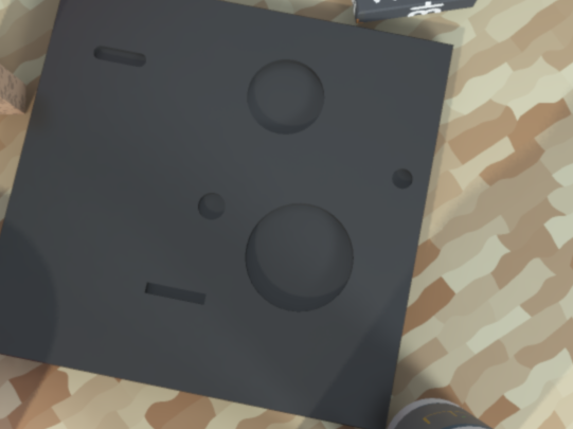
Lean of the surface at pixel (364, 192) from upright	90 deg
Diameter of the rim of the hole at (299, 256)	4.6 cm
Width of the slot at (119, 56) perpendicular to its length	0.6 cm
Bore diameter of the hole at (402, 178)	0.9 cm
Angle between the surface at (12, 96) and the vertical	0 deg
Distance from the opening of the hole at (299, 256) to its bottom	0.6 cm
